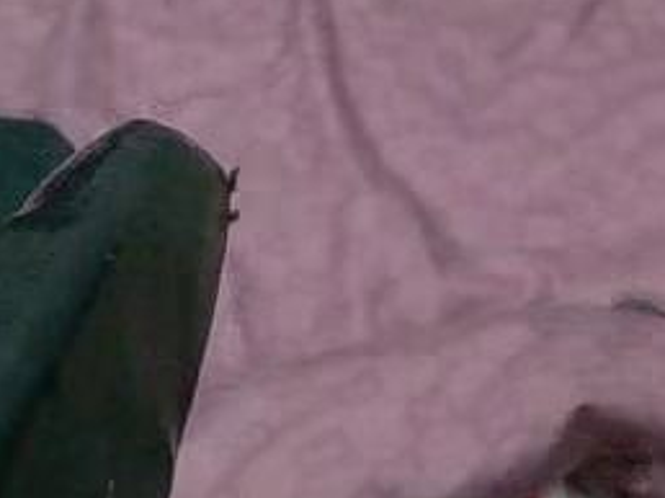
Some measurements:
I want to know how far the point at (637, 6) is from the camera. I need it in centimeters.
56.8 cm.
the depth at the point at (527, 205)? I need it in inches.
19.0 in.
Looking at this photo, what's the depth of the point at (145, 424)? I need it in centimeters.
8.4 cm.
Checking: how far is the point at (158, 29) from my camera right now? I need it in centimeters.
55.6 cm.
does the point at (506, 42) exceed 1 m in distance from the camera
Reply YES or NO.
NO.
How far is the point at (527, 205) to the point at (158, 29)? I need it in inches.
8.5 in.
